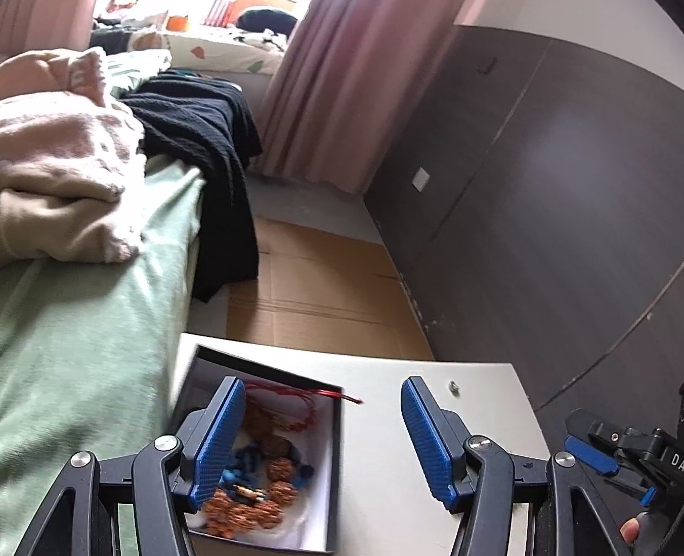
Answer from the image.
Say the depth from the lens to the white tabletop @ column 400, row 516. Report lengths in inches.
7.8 in.
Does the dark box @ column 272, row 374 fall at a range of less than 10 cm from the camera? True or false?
False.
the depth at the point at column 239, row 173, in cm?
63.9 cm.
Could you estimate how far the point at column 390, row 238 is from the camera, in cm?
144.3 cm.
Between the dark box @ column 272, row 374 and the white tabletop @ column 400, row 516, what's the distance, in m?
0.162 m.
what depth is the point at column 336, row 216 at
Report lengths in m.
1.510 m.
